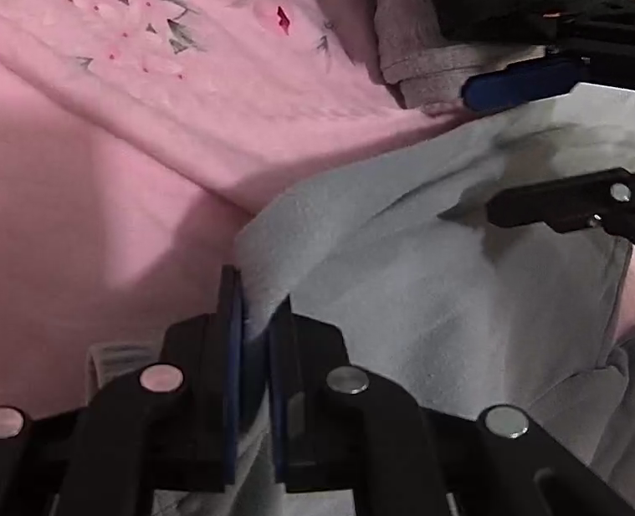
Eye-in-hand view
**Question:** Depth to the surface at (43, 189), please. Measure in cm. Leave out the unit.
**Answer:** 13.7

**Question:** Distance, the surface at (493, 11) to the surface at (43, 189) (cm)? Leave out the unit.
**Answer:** 17.2

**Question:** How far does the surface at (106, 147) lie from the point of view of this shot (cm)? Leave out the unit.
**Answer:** 15.2

